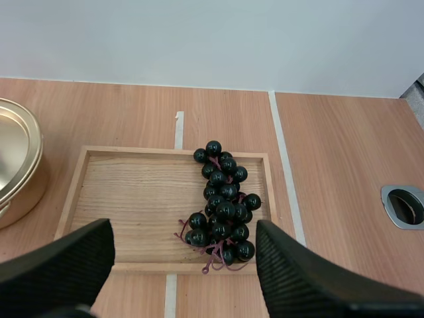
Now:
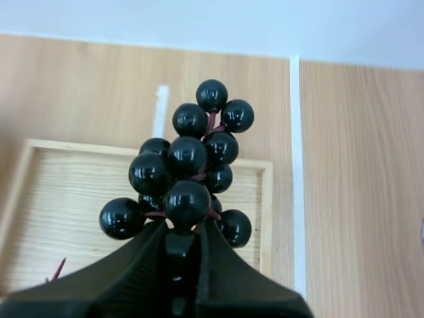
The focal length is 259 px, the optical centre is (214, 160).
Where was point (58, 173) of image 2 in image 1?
[105, 171]
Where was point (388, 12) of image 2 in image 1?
[327, 58]
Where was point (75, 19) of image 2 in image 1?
[115, 68]
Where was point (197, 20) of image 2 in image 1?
[204, 66]
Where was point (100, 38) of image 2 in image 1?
[130, 81]
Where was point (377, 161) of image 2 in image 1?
[340, 154]
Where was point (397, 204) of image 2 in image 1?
[360, 181]
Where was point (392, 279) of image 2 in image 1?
[367, 232]
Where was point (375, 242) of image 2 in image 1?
[350, 207]
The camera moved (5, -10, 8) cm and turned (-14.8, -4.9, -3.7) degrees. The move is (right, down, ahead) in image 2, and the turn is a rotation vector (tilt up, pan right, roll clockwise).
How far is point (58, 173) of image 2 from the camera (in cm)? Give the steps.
Same point in image 1: (105, 171)
Lens distortion: small
Without the rotation = (105, 171) rotated by (14.8, 4.9, 3.7) degrees = (130, 98)
Parallax in y = 98 - 173 = -75 px
Pixels from centre = 98 - 160 = -62 px
Depth = (focal length * move down - pixels from centre * move ahead) / parallax = (259 * (-10) - (-62) * 8) / (-75) = (-2590 - (-496)) / (-75) = -2094 / (-75) = 27.9 cm
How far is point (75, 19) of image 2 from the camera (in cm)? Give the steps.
Same point in image 1: (115, 68)
Lens distortion: small
Without the rotation = (115, 68) rotated by (14.8, 4.9, 3.7) degrees = (137, -19)
Parallax in x = 137 - 75 = 62 px
Pixels from centre = 137 - 214 = -77 px
Depth = (focal length * move right - pixels from centre * move ahead) / parallax = (259 * 5 - (-77) * 8) / 62 = (1295 - (-616)) / 62 = 1911 / 62 = 30.8 cm
